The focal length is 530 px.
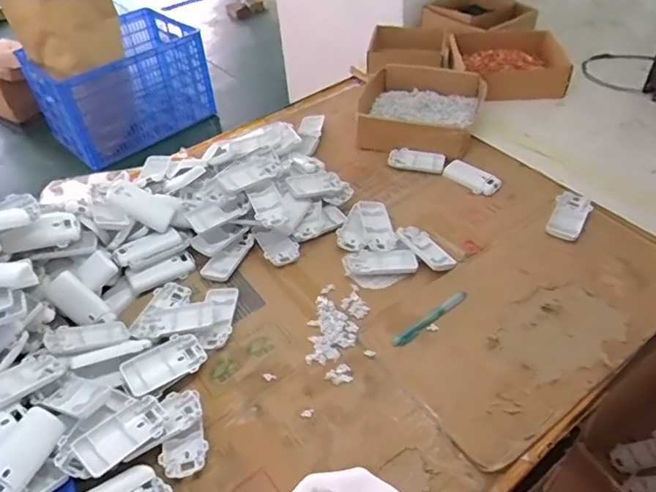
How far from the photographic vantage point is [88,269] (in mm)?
691

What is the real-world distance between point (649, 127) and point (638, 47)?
10.63 inches

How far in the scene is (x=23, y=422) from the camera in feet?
1.746

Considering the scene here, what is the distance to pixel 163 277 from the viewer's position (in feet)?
2.429

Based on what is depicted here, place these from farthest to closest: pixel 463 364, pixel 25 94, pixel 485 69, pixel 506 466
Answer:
1. pixel 25 94
2. pixel 485 69
3. pixel 463 364
4. pixel 506 466

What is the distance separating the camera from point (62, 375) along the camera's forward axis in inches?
23.45

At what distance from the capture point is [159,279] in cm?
73.8

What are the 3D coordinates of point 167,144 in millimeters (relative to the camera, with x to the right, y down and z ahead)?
(-663, -418, 2184)

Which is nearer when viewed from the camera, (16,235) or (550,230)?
(16,235)

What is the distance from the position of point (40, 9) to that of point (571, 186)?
1.697 m

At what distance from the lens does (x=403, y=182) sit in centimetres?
85.4

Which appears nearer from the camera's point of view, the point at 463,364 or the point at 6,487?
the point at 6,487

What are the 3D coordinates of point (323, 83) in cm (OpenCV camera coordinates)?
(-1.4, -47.0, 152.6)

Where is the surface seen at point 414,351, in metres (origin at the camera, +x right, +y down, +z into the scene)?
(0.106, 0.128, 0.645)

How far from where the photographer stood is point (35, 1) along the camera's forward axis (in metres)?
1.672

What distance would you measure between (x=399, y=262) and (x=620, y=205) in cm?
34.3

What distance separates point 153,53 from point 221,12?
777mm

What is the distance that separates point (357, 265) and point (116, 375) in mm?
341

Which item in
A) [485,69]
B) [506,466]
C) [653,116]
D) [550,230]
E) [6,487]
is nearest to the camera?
[6,487]

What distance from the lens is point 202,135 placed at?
7.072ft

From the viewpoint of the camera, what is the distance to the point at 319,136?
0.933 meters

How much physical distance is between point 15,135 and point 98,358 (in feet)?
6.258

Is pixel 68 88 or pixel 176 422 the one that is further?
pixel 68 88
